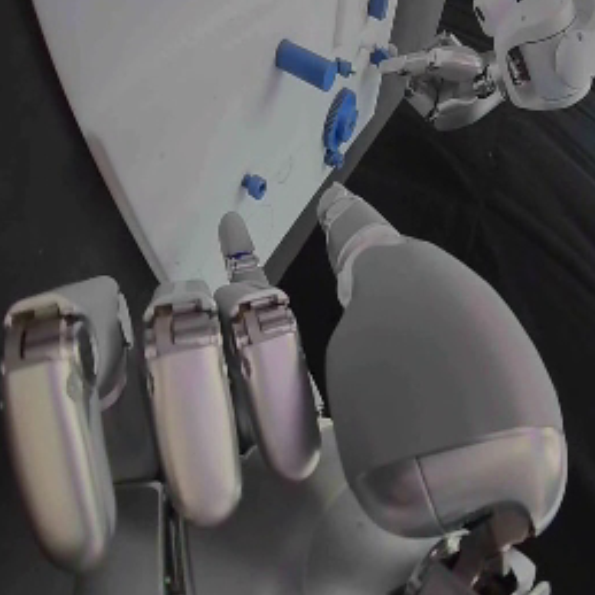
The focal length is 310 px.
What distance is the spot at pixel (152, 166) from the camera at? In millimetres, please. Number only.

132

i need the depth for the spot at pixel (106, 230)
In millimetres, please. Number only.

148

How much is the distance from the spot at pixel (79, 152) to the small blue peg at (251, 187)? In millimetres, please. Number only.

109

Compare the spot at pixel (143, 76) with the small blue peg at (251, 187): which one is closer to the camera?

spot at pixel (143, 76)

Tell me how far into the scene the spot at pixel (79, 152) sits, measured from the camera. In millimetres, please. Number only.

116

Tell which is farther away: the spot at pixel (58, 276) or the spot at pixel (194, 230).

spot at pixel (194, 230)

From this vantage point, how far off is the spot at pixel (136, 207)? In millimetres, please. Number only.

133

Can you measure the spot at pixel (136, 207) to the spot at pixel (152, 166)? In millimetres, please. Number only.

17

